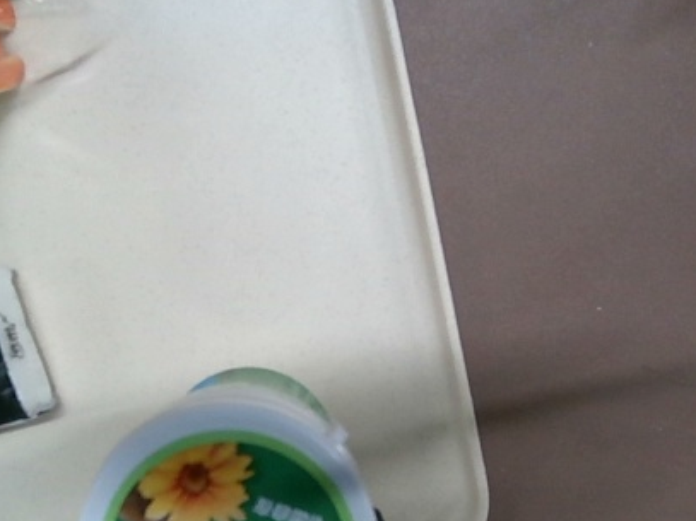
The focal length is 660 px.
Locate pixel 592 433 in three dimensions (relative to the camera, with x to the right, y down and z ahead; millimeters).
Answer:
(87, 62, 239)

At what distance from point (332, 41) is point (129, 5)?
73 mm

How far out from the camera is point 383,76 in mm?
232

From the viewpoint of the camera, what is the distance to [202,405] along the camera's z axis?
11.5cm

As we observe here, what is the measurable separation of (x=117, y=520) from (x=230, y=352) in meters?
0.13

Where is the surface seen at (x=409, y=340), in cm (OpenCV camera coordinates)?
(2.1, 2.9, 23.5)

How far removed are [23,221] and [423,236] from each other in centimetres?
14.5

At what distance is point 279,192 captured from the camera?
234mm

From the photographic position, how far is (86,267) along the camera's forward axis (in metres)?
0.23

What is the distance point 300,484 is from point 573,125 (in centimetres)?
17.0

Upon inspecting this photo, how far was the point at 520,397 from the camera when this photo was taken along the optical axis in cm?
23.8

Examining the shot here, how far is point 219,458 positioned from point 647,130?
190 mm

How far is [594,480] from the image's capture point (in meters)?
0.24

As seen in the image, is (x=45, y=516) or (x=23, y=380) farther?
(x=45, y=516)

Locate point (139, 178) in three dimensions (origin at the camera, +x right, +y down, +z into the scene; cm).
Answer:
(-7.5, -3.0, 23.4)

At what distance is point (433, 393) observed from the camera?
23.6 centimetres

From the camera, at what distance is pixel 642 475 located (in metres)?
0.24

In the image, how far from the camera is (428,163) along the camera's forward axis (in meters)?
0.23

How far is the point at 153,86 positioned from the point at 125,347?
0.311ft
